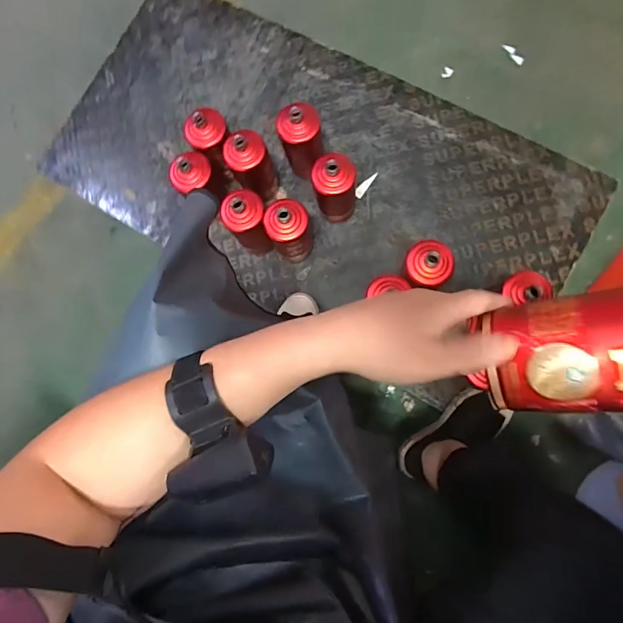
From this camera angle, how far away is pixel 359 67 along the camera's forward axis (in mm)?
921

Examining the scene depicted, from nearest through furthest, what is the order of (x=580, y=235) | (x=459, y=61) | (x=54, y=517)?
1. (x=54, y=517)
2. (x=580, y=235)
3. (x=459, y=61)

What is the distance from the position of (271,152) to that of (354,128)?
0.651 ft

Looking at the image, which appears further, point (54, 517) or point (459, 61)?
point (459, 61)

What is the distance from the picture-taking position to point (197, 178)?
74.4 cm

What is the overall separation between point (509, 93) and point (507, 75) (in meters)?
0.041

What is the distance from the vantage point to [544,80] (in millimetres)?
1001

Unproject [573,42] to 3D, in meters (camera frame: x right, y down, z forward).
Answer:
(0.632, -0.650, 0.961)

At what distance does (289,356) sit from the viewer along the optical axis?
264 millimetres

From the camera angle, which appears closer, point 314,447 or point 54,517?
point 54,517

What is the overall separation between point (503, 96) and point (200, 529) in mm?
1169

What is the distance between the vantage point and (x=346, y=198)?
81.7 centimetres

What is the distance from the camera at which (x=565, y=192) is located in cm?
83.7

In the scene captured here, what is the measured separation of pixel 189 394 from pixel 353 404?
2.414 feet

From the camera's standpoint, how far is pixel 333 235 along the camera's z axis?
2.876ft

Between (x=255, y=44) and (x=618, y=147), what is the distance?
0.878 metres

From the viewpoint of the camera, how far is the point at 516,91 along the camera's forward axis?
40.16 inches

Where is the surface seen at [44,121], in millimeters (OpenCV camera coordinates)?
(-831, -591, 1238)

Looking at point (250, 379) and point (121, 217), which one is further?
point (121, 217)

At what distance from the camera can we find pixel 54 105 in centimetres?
126.1

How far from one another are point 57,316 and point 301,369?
1151 millimetres

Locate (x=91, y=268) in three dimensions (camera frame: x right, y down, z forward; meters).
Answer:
(-0.599, -0.118, 1.085)

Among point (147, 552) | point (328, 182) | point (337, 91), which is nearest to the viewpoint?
point (147, 552)
